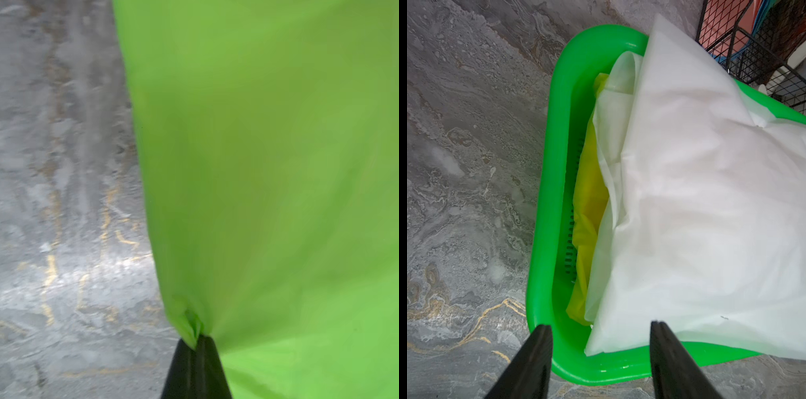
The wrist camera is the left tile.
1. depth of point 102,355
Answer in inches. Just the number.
7.1
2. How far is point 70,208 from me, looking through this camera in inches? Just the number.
5.9
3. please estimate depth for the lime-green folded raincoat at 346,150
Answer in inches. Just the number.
5.7
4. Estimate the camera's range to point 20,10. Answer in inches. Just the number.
4.7
